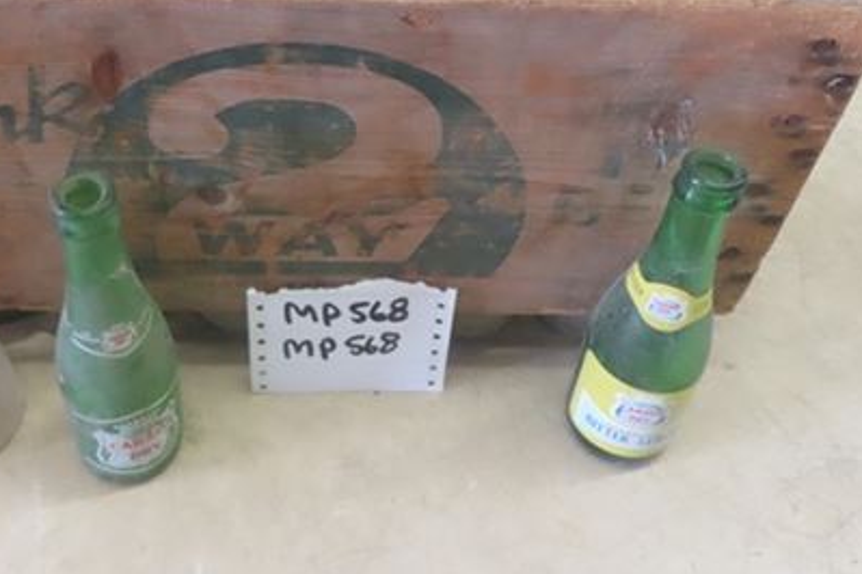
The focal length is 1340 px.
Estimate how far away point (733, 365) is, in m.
0.698
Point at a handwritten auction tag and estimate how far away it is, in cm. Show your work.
Pixel: (351, 337)
Opposite edges: (251, 344), (450, 331)
Size in the image = sqrt((450 - 251)**2 + (344 - 331)**2) = 199 px
Physical size ~ 9.8 cm
Depth = focal length * physical size / size in the image = 1340 * 9.8 / 199 = 66.0 cm
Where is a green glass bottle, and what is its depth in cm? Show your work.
Pixel: (111, 342)
Opposite edges: (78, 173), (139, 480)
Size in the image = sqrt((139 - 78)**2 + (480 - 173)**2) = 313 px
Physical size ~ 14.1 cm
Depth = focal length * physical size / size in the image = 1340 * 14.1 / 313 = 60.4 cm
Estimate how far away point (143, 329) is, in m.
0.607
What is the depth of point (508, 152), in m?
0.619
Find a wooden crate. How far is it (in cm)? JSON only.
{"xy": [312, 63], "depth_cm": 58.6}
